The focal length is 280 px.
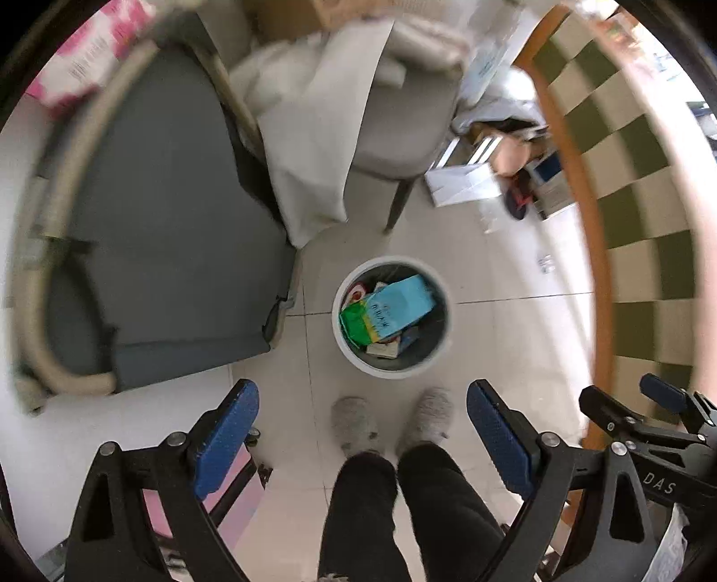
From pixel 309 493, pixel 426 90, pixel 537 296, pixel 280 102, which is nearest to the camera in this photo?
pixel 280 102

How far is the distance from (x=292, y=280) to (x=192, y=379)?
1.314 feet

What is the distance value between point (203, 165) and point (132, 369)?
0.851 feet

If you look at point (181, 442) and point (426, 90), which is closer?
point (181, 442)

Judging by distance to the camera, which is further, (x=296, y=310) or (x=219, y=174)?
(x=296, y=310)

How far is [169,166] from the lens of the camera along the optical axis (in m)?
0.228

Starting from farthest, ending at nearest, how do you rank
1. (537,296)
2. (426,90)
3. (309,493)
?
(537,296) → (309,493) → (426,90)

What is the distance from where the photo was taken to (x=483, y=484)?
0.730 metres

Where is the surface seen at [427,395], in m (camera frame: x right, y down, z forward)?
(0.203, 0.304, 0.747)

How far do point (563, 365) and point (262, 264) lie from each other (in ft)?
3.383

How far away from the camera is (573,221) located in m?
0.835

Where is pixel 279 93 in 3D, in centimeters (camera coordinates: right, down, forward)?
(-11.5, -28.8, 31.3)

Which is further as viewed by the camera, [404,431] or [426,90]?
[404,431]

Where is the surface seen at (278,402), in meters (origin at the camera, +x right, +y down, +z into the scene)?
(-0.238, 0.327, 0.744)

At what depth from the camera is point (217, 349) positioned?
43.1 centimetres

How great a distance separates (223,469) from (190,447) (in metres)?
0.016

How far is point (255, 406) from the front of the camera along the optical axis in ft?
0.355

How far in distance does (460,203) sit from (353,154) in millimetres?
557

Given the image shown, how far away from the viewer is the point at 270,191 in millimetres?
516

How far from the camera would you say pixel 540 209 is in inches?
32.09

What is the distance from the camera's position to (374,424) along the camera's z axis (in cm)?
70.5

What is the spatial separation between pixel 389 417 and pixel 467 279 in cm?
47.8

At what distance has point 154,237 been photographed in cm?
23.8
